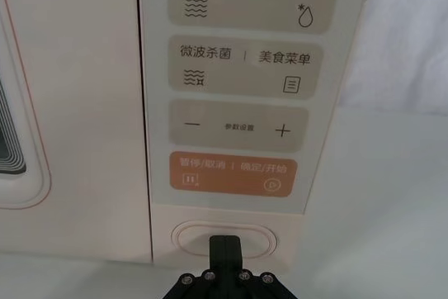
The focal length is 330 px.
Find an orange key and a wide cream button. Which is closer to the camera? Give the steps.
Orange key: pixel (226, 173), depth: about 15.3 cm
Wide cream button: pixel (192, 237), depth: about 17.8 cm
Depths: 15.3 < 17.8
Closer: orange key
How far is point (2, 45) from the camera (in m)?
0.129
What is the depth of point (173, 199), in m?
0.164
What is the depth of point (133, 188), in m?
0.162
